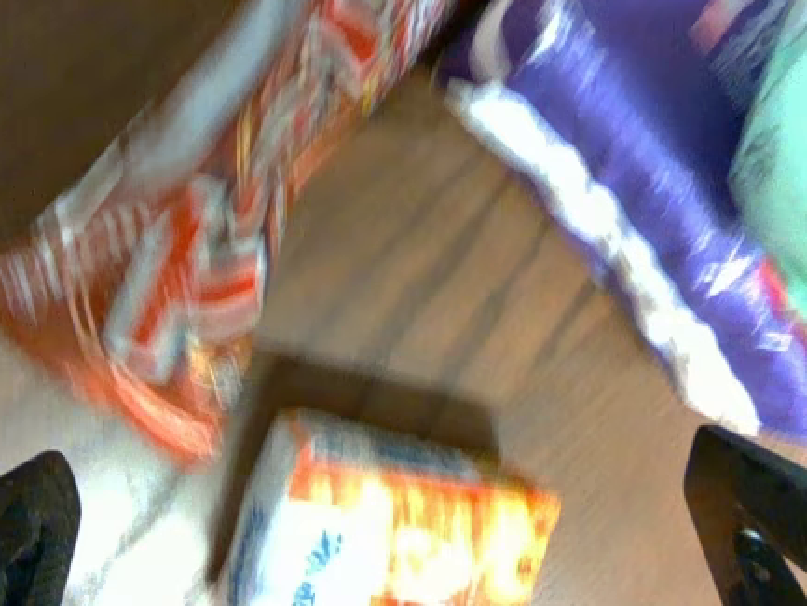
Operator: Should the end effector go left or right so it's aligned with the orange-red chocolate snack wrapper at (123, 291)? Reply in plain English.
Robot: Relative to my fingers, the orange-red chocolate snack wrapper at (123, 291) is on my left.
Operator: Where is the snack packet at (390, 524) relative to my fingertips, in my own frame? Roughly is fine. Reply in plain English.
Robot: Your fingertips get to the snack packet at (390, 524) if you move the hand 6 mm right, 36 mm down and 28 mm forward.
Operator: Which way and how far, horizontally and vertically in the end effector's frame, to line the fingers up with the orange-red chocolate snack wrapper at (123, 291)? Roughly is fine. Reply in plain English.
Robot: The in-plane displacement from the gripper axis to the orange-red chocolate snack wrapper at (123, 291) amounts to 40 mm left and 26 mm up.
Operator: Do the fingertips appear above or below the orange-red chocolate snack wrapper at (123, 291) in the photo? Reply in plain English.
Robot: The fingertips appear below the orange-red chocolate snack wrapper at (123, 291) in the photo.
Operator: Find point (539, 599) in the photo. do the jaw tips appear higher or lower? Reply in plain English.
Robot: The jaw tips are higher in the photo.
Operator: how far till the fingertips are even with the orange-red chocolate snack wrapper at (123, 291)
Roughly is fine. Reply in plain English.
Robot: The fingertips would draw even with the orange-red chocolate snack wrapper at (123, 291) after a forward move of 19 mm.
